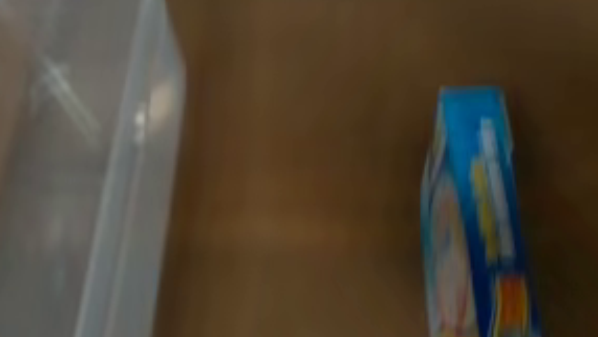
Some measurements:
**Question:** Is the spot at pixel <243, 229> further back in the scene than the spot at pixel <515, 197>?
**Answer:** yes

**Question:** Is the spot at pixel <427, 315> further back in the scene than the spot at pixel <187, 170>?
**Answer:** no

**Question:** Is the spot at pixel <511, 84> further back in the scene than the spot at pixel <557, 310>?
**Answer:** yes

**Question:** Tell me how far into the scene the spot at pixel <281, 283> sits, measured from the camera. No need to be exact. Reply in plain English.
**Answer:** 0.37 metres from the camera.

**Question:** Report the point-to-point distance between the spot at pixel <557, 310> and the spot at pixel <281, 283>. No need to be exact. Reply in plain English.
**Answer:** Looks like 0.14 metres.

**Question:** Compute the norm of the vector from the spot at pixel <515, 197> to the spot at pixel <427, 315>. No need to be exact. Reply in plain English.
**Answer:** The distance is about 0.11 metres.

**Question:** How far off is the spot at pixel <511, 84> from the spot at pixel <187, 170>? No need to be exact. Reply in plain English.
**Answer:** It's about 0.20 metres.

